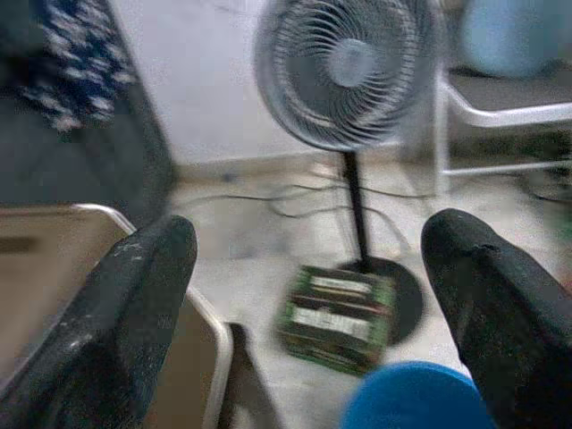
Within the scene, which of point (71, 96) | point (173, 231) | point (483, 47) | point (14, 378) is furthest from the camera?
point (483, 47)

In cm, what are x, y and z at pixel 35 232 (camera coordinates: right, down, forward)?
(-18.5, 1.2, 26.4)

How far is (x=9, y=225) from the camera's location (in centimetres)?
27.5

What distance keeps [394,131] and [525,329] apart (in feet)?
1.667

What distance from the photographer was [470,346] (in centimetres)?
7.7

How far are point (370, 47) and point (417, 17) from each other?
71 mm

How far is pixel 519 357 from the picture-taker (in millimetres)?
62

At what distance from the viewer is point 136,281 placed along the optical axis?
0.066 m

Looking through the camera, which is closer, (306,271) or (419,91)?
(419,91)

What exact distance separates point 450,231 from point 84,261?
24.3 centimetres

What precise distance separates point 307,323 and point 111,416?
0.770 metres

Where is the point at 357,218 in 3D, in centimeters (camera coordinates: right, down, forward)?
(15.1, 0.6, 78.5)

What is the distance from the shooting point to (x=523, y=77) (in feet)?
3.257

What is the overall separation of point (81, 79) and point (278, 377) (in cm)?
79.5

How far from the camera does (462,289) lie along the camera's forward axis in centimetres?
8.0

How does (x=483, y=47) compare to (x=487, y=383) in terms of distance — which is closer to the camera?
(x=487, y=383)

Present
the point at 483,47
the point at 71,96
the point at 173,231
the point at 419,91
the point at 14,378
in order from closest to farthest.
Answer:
1. the point at 14,378
2. the point at 173,231
3. the point at 419,91
4. the point at 71,96
5. the point at 483,47

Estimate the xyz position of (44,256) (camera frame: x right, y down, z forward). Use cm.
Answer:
(-16.6, 2.7, 24.6)

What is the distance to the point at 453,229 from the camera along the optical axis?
0.088 m

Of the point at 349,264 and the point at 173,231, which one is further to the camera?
the point at 349,264

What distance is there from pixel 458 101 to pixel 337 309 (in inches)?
24.71

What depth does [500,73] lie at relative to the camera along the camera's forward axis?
3.288 ft

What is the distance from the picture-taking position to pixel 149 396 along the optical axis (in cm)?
7.4
